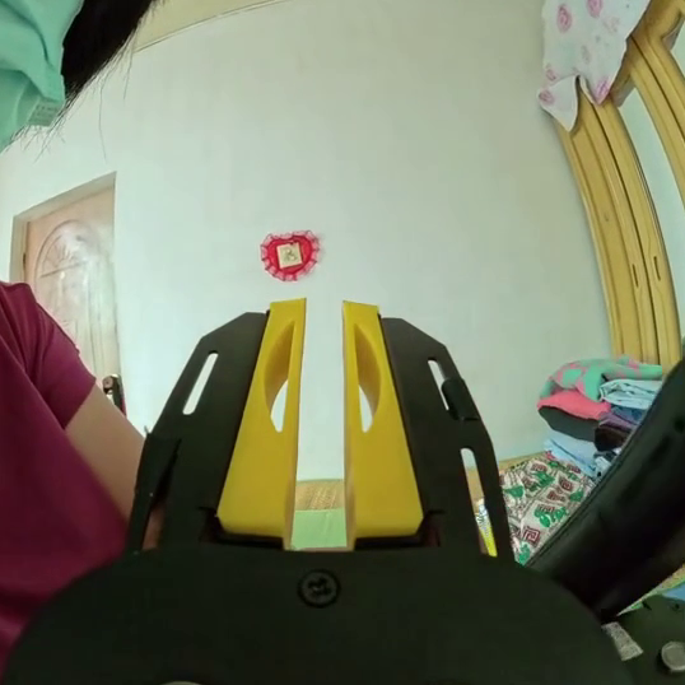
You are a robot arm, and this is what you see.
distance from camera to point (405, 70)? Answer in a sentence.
I'd say 2.02 metres.

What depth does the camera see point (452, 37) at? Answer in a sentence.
Its depth is about 1.96 metres.

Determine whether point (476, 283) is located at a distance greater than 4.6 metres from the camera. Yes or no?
no

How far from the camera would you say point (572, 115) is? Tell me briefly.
1.60 metres or so.

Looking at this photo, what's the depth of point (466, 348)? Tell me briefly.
Roughly 2.03 metres from the viewpoint.

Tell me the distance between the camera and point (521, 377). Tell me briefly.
Around 2.00 metres.

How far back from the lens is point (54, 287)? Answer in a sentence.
I'd say 2.50 metres.

